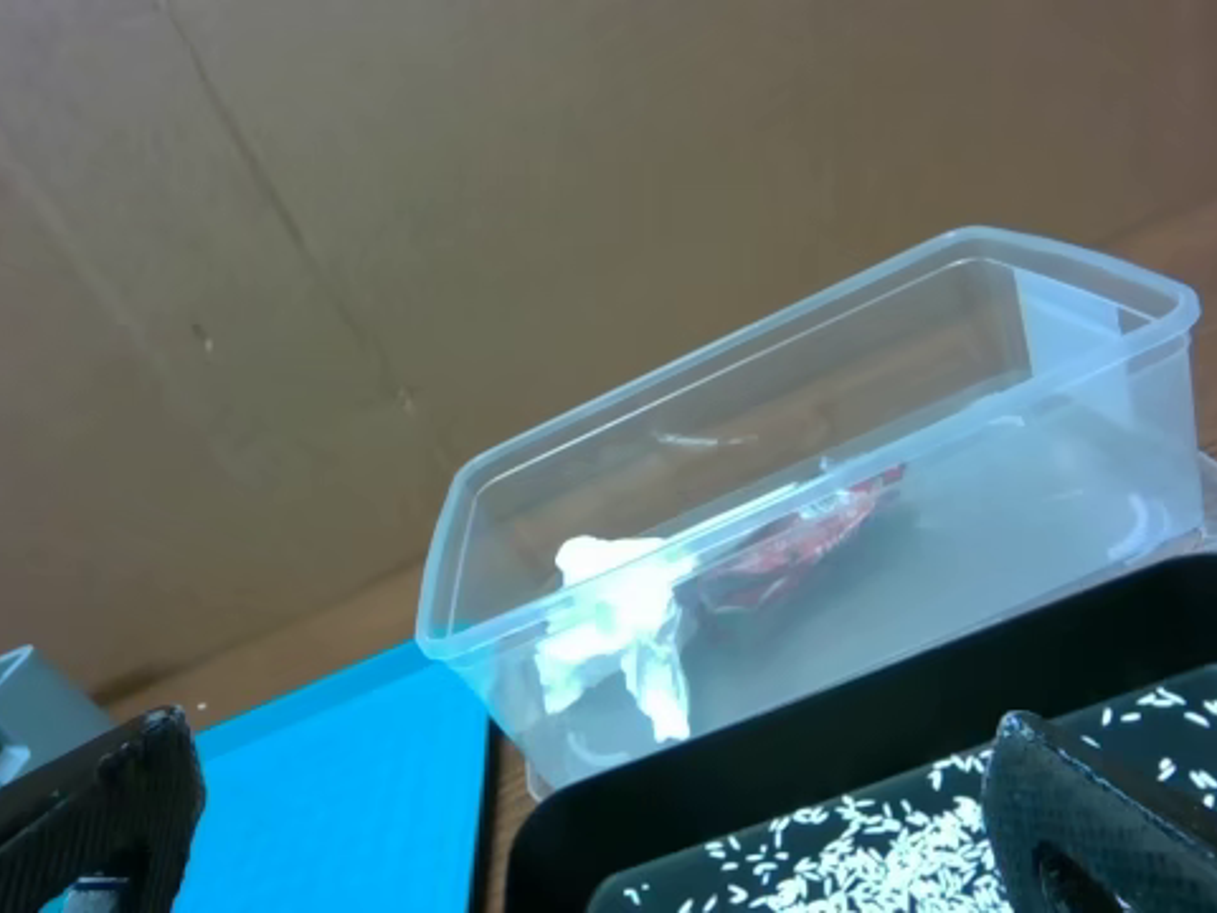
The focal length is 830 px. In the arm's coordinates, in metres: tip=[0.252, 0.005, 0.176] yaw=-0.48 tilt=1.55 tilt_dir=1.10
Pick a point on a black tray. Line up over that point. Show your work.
Black tray: at (1208, 609)
Where the gripper would land: below the picture
Gap right in the picture: about 0.139 m
Gap up in the picture: about 0.147 m
Picture right, in the arm's axes = (cos(yaw), sin(yaw)) = (cos(-0.48), sin(-0.48)) = (0.887, -0.462)
Picture up, in the arm's axes = (-sin(yaw), cos(yaw)) = (0.462, 0.887)
Move = gap right * picture right + gap up * picture up = 0.139 * (0.887, -0.462) + 0.147 * (0.462, 0.887) = (0.191, 0.066) m
Goal = tip + move = (0.252, 0.005) + (0.191, 0.066) = (0.443, 0.071) m
Distance to move = sqrt(0.191^2 + 0.066^2) = 0.202 m
Lined up before moving (within 0.02 m)? 0.202 >= 0.02, so no
